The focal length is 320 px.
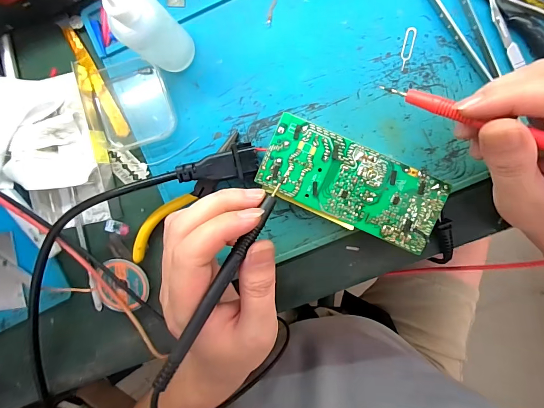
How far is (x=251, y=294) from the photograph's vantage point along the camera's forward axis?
0.19 metres

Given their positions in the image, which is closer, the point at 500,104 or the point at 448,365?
the point at 500,104

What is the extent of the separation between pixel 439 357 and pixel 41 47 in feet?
2.04

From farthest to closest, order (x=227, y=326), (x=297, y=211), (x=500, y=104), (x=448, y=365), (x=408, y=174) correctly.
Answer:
1. (x=448, y=365)
2. (x=297, y=211)
3. (x=408, y=174)
4. (x=227, y=326)
5. (x=500, y=104)

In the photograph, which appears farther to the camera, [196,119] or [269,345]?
[196,119]

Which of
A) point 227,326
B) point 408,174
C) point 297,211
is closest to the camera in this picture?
point 227,326

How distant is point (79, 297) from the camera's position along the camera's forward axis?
296 mm

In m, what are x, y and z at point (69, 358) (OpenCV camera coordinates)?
(-0.175, 0.135, 0.304)

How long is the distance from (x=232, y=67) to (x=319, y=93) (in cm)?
7.3

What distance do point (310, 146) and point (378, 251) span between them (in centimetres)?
10.3

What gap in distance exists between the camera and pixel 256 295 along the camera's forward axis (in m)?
0.19

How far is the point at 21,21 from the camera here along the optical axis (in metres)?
0.26

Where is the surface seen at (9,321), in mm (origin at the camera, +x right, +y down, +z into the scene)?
(-229, 102, 308)

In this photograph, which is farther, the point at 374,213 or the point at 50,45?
the point at 50,45

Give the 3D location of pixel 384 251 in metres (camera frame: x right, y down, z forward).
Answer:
(0.092, 0.038, 0.256)

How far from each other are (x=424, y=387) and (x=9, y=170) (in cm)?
40.6

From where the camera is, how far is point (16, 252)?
0.974 feet

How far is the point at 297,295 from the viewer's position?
26.3cm

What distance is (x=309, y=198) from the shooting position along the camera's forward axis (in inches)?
9.28

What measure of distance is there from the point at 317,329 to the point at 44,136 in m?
0.37

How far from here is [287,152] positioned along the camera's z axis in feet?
0.77

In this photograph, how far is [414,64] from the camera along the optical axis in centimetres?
23.5

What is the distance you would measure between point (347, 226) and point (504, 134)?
0.12m
